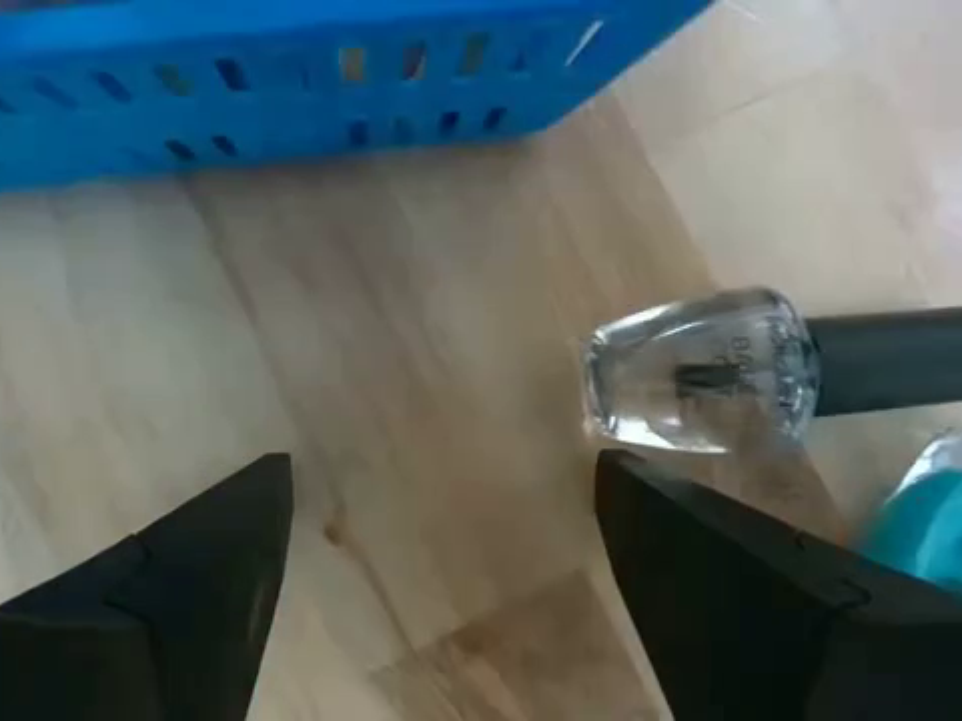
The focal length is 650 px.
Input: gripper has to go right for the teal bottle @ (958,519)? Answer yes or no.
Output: yes
